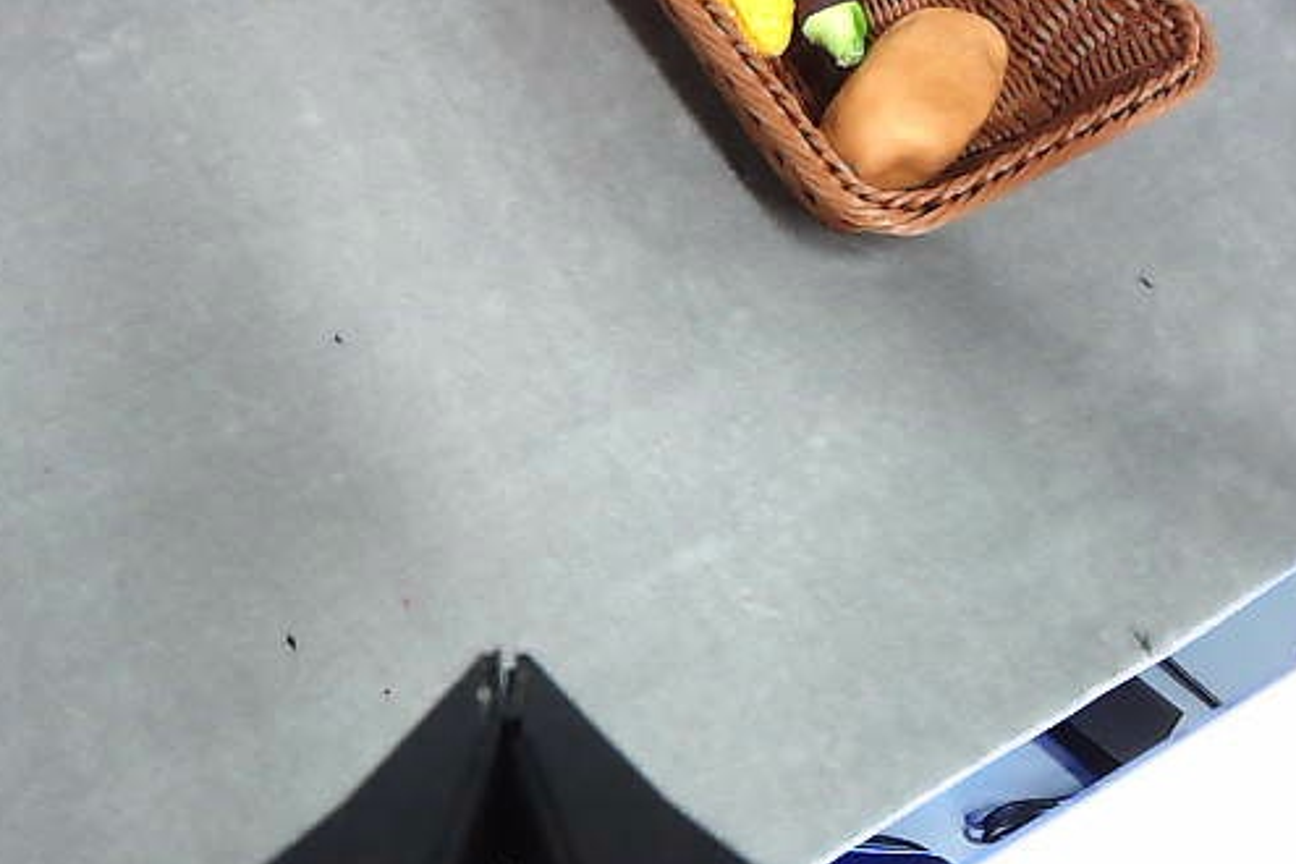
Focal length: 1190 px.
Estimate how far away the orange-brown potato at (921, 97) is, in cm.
47.1
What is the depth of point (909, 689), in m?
0.432
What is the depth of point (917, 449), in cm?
47.0
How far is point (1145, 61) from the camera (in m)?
0.489
